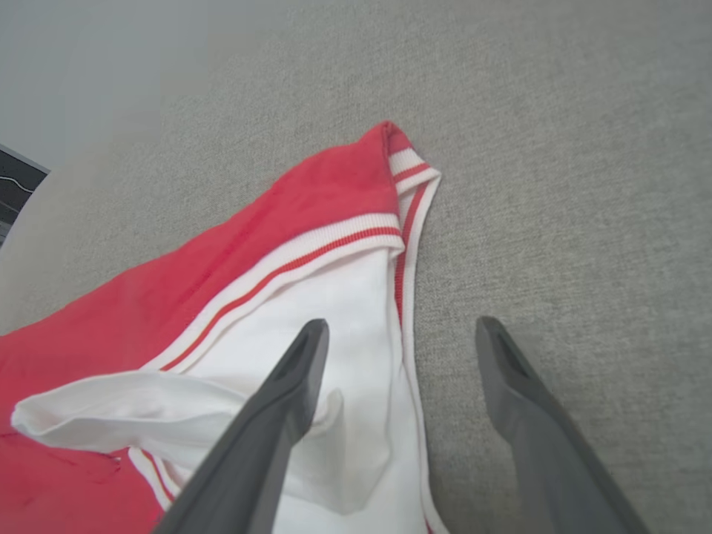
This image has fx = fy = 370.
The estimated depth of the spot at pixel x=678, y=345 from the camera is 0.075 m.
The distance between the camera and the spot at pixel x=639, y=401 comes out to 0.076 m.
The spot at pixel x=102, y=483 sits 0.172 m from the camera.
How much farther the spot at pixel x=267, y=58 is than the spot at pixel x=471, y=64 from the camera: 0.116 m.
